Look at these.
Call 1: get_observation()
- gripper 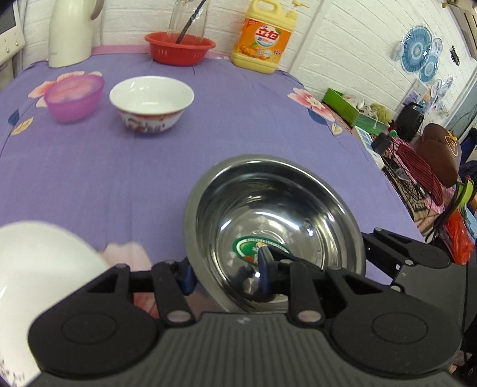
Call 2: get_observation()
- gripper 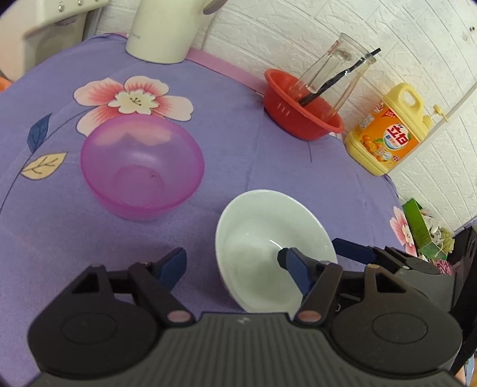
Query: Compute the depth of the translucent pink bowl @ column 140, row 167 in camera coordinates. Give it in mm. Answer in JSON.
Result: {"result_mm": 197}
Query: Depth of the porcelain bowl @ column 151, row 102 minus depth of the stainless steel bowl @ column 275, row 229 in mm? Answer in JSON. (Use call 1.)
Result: {"result_mm": 94}
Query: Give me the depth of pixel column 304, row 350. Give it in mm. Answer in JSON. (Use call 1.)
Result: {"result_mm": 46}
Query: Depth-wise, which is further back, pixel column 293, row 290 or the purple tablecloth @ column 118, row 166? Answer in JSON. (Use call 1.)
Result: {"result": "purple tablecloth @ column 118, row 166"}
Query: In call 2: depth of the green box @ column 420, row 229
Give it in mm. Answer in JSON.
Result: {"result_mm": 630}
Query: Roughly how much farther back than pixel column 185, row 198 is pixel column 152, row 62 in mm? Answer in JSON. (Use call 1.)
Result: {"result_mm": 210}
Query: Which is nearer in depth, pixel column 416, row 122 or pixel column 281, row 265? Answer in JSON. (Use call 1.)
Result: {"result": "pixel column 281, row 265"}
